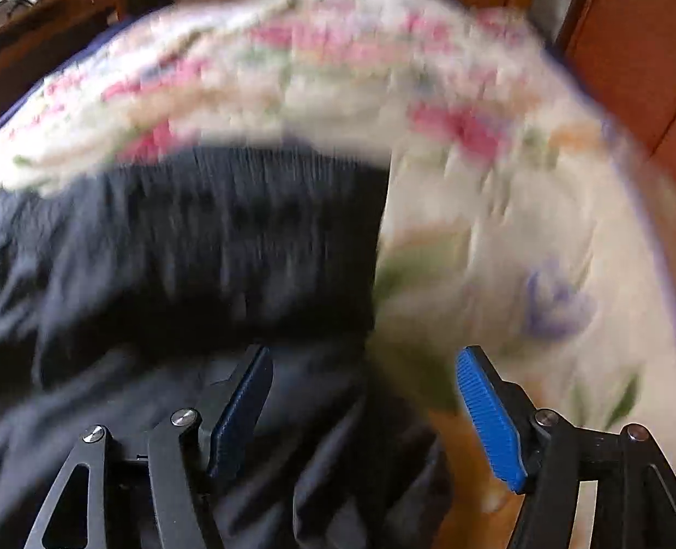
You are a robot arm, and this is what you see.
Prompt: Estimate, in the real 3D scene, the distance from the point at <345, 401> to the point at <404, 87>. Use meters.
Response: 0.431m

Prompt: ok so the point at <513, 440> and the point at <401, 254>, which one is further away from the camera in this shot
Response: the point at <401, 254>

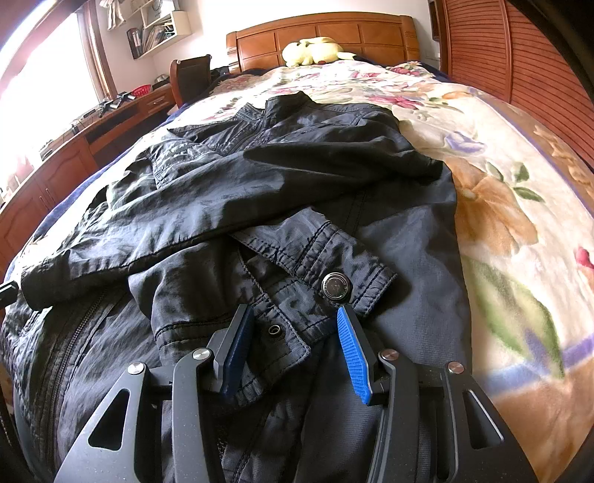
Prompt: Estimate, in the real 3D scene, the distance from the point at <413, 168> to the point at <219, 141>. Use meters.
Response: 0.301m

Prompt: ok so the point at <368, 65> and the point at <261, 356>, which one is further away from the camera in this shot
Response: the point at <368, 65>

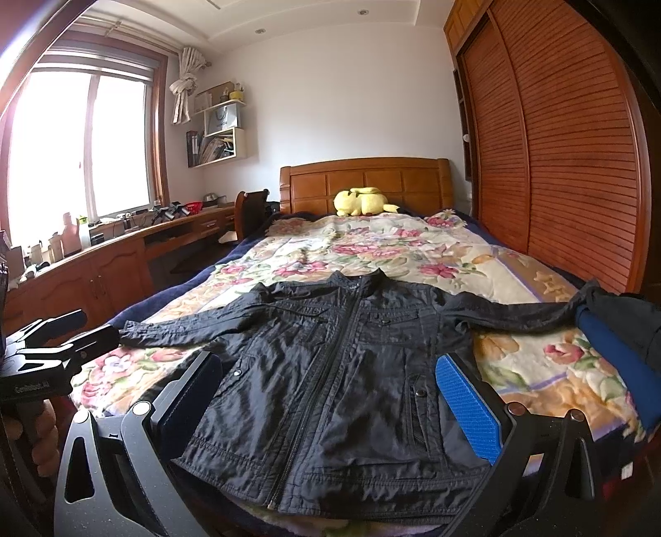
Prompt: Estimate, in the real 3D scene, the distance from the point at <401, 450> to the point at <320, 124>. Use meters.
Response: 2.264m

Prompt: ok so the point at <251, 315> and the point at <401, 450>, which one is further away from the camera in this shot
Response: the point at <251, 315>

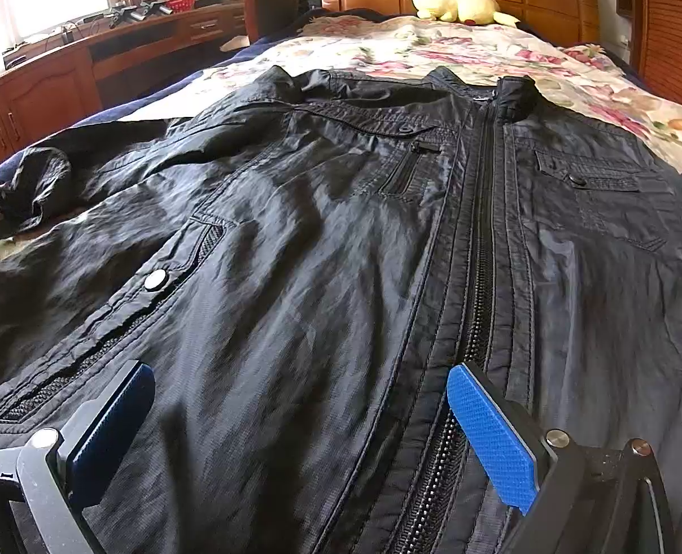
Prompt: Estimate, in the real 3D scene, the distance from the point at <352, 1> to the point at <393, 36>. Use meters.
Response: 0.584m

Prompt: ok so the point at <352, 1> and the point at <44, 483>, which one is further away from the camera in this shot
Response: the point at <352, 1>

